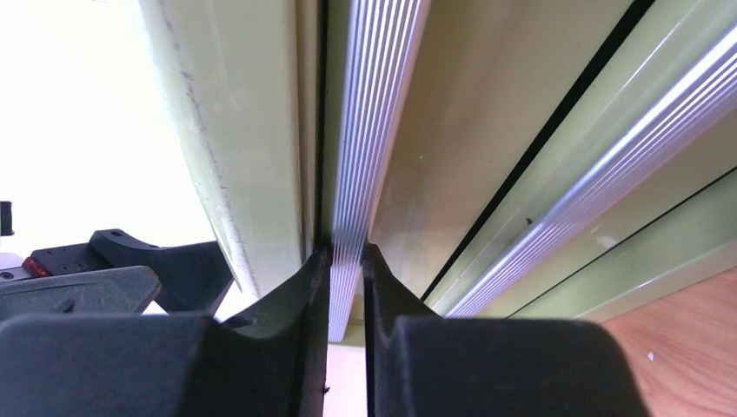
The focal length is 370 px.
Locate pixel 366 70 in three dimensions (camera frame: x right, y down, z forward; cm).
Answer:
(0.0, -2.8, 7.7)

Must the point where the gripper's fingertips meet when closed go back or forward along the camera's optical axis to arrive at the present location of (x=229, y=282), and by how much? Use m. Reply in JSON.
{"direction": "forward", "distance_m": 0.098}

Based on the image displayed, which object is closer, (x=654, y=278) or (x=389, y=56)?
(x=389, y=56)

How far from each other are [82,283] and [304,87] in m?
0.138

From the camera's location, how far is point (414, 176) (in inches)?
4.76

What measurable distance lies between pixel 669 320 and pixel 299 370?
0.522 ft

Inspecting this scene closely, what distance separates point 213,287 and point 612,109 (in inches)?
9.37

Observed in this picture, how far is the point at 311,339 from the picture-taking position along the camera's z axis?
7.8 centimetres

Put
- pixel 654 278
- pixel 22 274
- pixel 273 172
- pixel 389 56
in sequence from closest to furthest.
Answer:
1. pixel 389 56
2. pixel 273 172
3. pixel 654 278
4. pixel 22 274

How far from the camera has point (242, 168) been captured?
0.094 meters

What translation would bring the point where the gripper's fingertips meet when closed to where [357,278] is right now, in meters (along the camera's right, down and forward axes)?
(0.003, 0.010, 0.006)

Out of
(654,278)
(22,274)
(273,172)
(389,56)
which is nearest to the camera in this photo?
(389,56)

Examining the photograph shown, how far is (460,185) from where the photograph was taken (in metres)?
0.126

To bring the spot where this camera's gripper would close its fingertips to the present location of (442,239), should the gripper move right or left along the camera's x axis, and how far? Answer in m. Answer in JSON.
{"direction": "right", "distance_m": 0.038}

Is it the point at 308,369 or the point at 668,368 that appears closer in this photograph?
the point at 308,369

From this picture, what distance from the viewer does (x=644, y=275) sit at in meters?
0.146

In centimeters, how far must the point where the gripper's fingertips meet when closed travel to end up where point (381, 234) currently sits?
1.6

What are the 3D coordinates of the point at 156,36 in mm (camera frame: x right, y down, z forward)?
(-37, -30, 66)

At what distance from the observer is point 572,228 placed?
0.120 metres

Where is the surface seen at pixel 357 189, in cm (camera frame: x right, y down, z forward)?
(-0.2, -0.5, 10.8)

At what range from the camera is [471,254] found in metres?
0.159

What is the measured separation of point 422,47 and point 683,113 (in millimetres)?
58

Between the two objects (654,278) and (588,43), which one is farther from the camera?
(654,278)

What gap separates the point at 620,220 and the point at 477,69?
0.304 feet

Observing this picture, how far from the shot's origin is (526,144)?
0.109m

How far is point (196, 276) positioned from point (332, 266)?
0.147 m

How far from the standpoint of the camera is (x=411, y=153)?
0.112 metres
